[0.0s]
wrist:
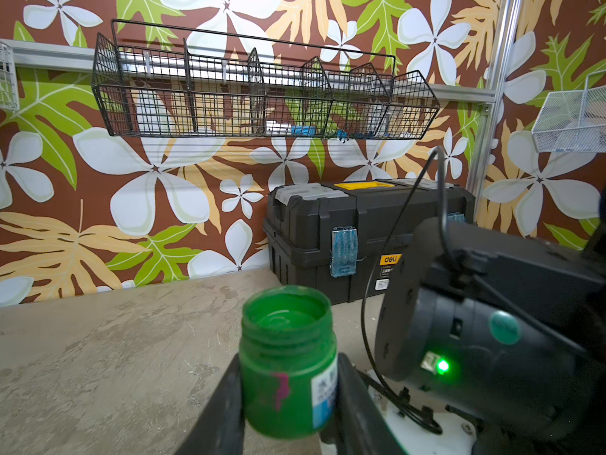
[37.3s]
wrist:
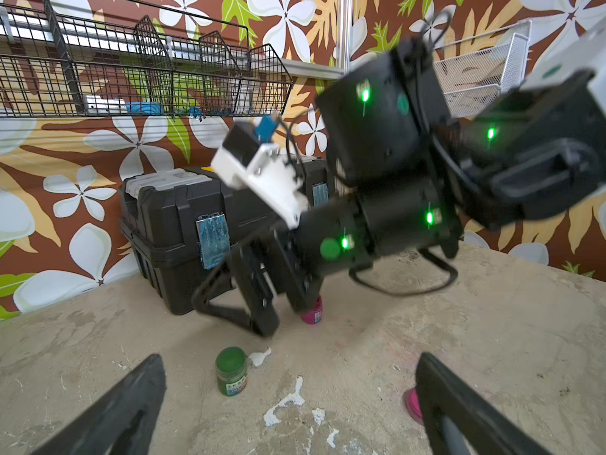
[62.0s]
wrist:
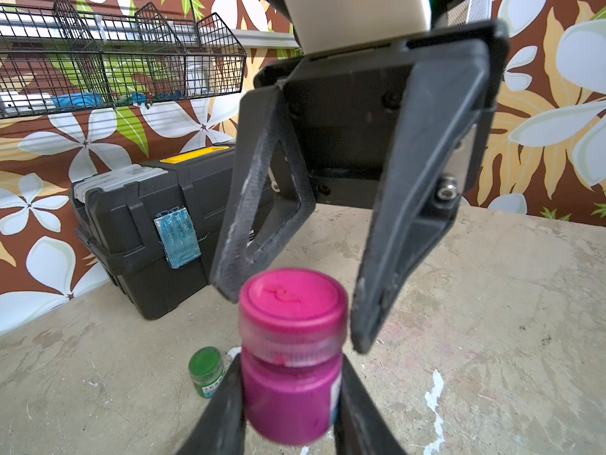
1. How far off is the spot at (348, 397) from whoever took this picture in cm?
about 7.4 cm
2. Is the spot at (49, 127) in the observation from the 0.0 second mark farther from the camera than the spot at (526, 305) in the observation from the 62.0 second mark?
yep
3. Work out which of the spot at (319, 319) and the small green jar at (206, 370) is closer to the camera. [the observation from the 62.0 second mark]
the spot at (319, 319)
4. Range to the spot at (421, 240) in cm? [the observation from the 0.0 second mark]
about 12.0 cm
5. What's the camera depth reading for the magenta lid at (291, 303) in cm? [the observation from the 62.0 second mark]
about 7.2 cm
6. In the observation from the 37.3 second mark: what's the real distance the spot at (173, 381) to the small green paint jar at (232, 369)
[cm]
about 8.4 cm
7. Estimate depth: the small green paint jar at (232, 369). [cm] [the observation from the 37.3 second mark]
about 27.0 cm
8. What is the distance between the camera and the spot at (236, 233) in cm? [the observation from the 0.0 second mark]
about 59.7 cm
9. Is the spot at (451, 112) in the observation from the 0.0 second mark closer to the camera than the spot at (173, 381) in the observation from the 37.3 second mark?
nope
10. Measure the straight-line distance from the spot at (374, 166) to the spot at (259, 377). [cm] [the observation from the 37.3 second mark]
about 26.4 cm
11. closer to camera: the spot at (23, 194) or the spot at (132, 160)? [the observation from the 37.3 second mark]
the spot at (23, 194)
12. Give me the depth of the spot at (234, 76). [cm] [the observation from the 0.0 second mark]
about 48.2 cm
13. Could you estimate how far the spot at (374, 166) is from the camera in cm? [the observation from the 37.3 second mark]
about 15.9 cm
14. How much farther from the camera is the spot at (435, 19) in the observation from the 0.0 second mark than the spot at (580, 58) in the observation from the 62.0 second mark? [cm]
17.0 cm
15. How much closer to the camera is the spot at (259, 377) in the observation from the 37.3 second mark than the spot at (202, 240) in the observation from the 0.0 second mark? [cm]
27.0 cm
